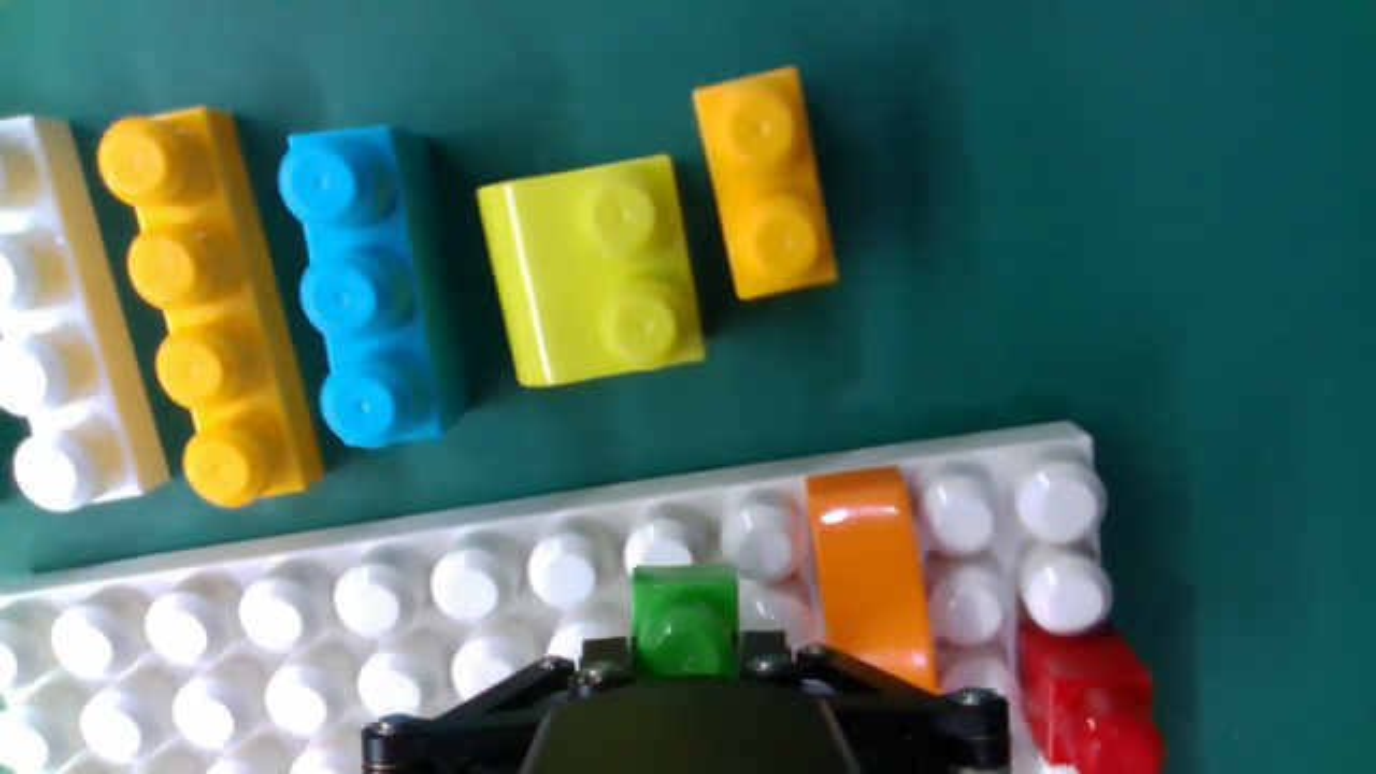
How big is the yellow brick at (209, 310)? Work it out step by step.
Physical span ≈ 12.0 cm
Opposite edges: (158, 117), (259, 495)
Apparent span = √((259 - 158)² + (495 - 117)²) = 391 px
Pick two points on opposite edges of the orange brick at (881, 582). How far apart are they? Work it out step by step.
Physical span ≈ 3.2 cm
Opposite edges: (819, 591), (921, 577)
Apparent span = √((921 - 819)² + (591 - 577)²) = 103 px
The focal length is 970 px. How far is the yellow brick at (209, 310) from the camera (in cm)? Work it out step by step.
Distance from the camera = focal length · physical span / apparent span = 970 · 12.0 / 391 = 29.8 cm
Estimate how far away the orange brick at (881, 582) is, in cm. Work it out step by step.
Distance from the camera = focal length · physical span / apparent span = 970 · 3.2 / 103 = 30.1 cm
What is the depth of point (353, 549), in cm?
33.2
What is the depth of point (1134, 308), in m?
0.336
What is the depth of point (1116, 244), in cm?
33.2
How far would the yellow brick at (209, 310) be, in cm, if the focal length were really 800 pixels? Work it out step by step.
Distance from the camera = focal length · physical span / apparent span = 800 · 12.0 / 391 = 24.6 cm
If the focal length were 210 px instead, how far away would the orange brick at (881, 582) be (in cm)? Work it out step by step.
Distance from the camera = focal length · physical span / apparent span = 210 · 3.2 / 103 = 6.5 cm
